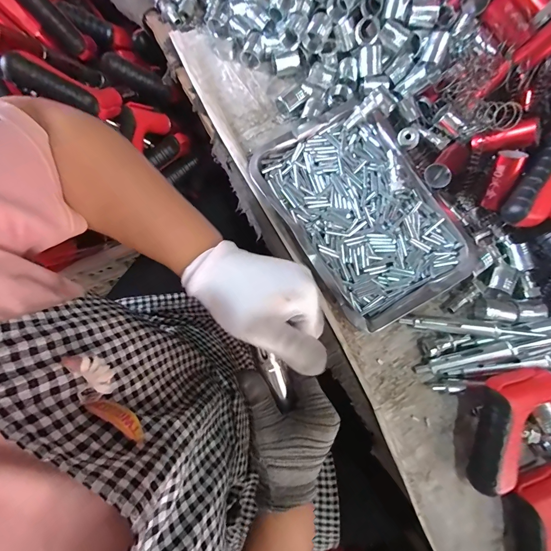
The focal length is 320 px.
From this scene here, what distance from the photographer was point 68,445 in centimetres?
17.4

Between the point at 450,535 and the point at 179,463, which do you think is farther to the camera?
the point at 450,535

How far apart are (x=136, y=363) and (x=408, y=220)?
0.326 m

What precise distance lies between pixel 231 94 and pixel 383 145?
8.61 inches

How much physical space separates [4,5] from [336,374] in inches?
26.87

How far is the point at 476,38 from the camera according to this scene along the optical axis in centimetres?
37.4

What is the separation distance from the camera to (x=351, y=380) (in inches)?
14.41

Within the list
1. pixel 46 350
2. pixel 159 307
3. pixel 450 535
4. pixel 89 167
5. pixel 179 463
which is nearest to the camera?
pixel 46 350

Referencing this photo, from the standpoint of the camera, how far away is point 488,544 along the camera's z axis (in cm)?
33.4

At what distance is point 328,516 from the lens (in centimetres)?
44.1

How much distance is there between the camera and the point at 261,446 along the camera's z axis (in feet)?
0.900

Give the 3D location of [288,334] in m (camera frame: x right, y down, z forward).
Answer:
(0.009, 0.041, 0.223)

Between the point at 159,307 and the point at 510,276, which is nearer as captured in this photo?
the point at 510,276

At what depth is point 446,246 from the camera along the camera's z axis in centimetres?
37.9

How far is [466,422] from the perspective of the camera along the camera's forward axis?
36.4 centimetres

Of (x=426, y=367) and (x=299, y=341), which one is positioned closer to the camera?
(x=299, y=341)

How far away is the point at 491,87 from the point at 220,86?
33.9 centimetres

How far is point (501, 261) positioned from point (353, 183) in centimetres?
19.7

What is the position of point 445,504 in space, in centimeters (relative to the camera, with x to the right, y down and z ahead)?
(17.9, 24.1, 33.8)

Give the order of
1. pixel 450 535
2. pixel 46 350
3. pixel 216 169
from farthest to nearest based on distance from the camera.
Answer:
1. pixel 216 169
2. pixel 450 535
3. pixel 46 350

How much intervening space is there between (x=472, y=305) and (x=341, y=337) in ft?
0.550

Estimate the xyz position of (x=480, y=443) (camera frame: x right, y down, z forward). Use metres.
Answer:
(0.212, 0.174, 0.333)

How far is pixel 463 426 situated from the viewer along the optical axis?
365mm
